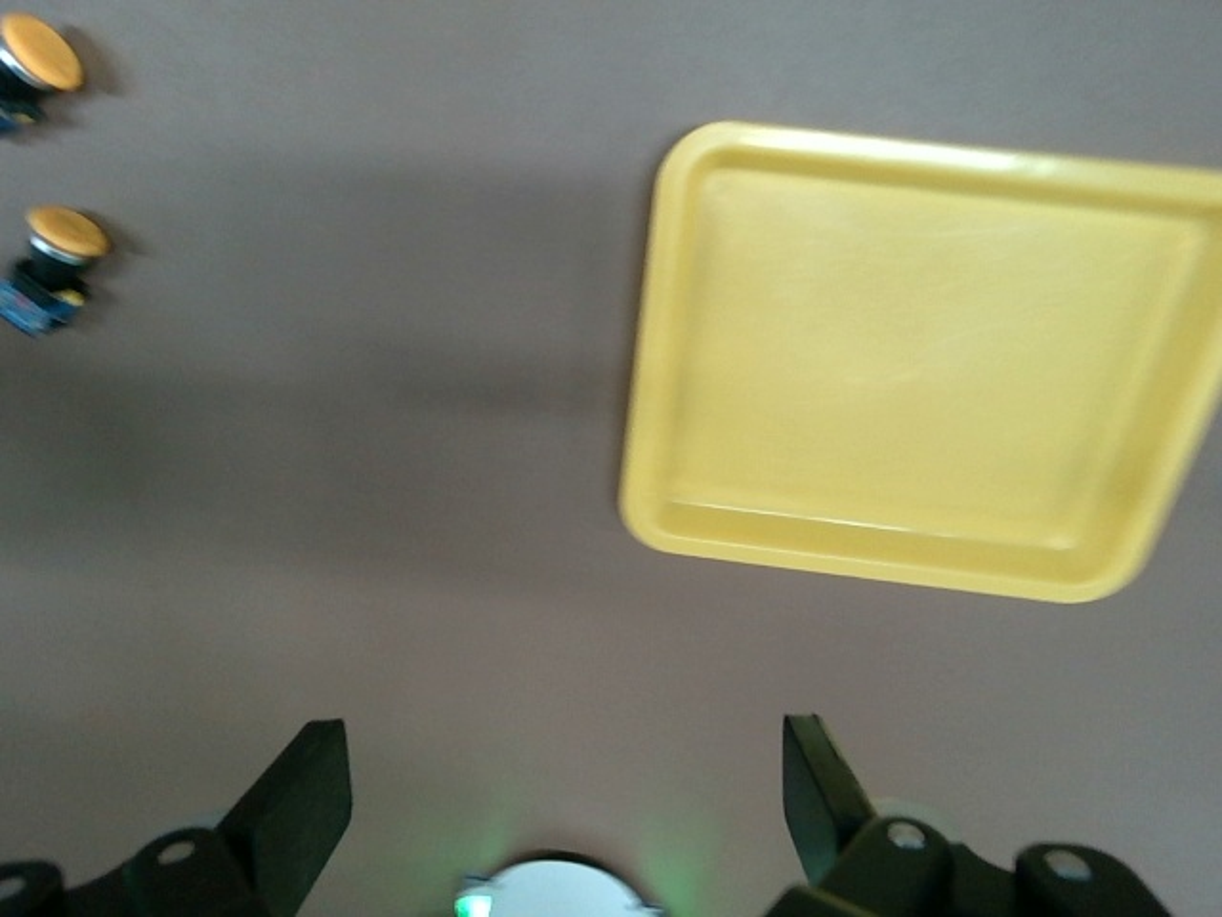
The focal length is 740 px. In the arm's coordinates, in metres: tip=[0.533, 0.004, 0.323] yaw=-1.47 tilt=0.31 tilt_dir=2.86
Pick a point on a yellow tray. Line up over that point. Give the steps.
Yellow tray: pixel (930, 363)
Spot straight below the gripper: (652, 361)
Offset right in the image: about 0.170 m
Offset up in the image: about -0.006 m
Image right, in the arm's axes = (cos(yaw), sin(yaw)) = (cos(-1.47), sin(-1.47)) = (0.101, -0.995)
Image up, in the arm's axes = (-sin(yaw), cos(yaw)) = (0.995, 0.101)
Move = offset right * image right + offset up * image up = 0.170 * (0.101, -0.995) + (-0.006) * (0.995, 0.101) = (0.011, -0.170) m
Target = tip + move = (0.533, 0.004) + (0.011, -0.170) = (0.544, -0.166) m
Distance to move = sqrt(0.011^2 + (-0.170)^2) = 0.170 m
Lined up to begin with (within 0.02 m)? 0.170 >= 0.02, so no
